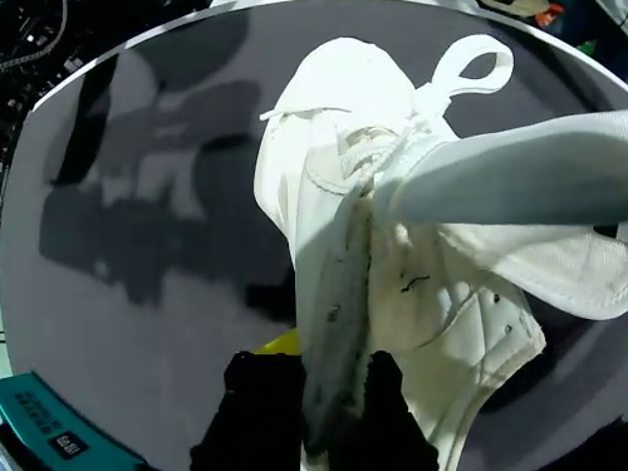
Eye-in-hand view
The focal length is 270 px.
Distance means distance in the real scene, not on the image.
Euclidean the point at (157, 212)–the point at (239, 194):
4in
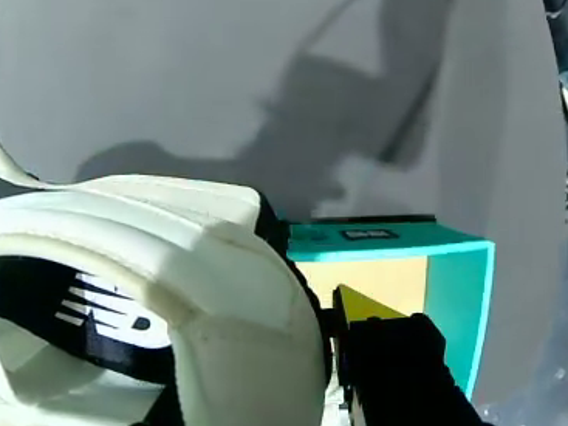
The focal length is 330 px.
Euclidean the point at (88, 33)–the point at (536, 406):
105in
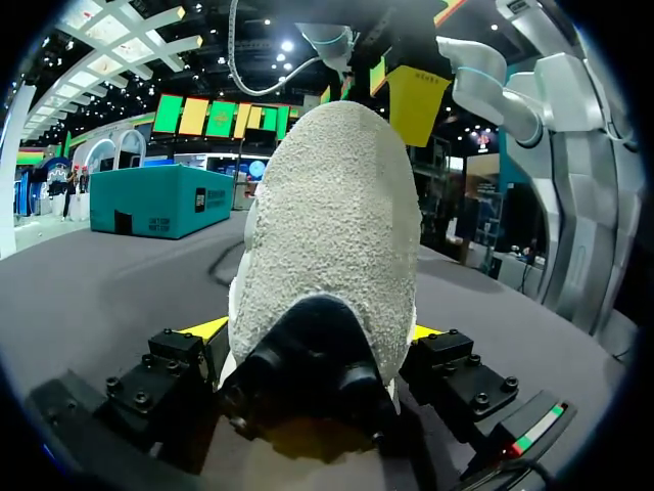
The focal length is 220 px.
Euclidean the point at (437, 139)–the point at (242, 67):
202in
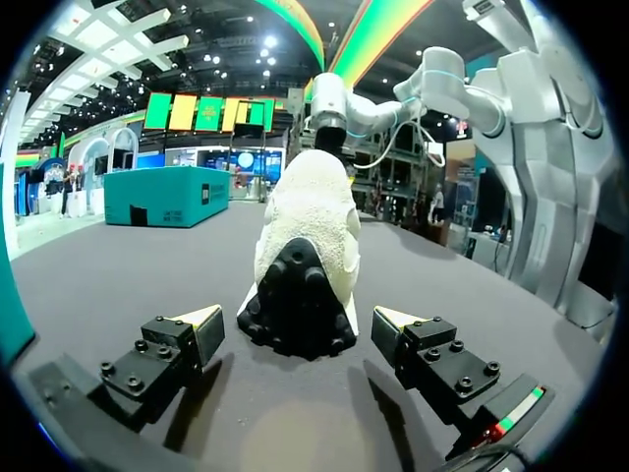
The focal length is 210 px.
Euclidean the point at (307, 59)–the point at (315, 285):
250in
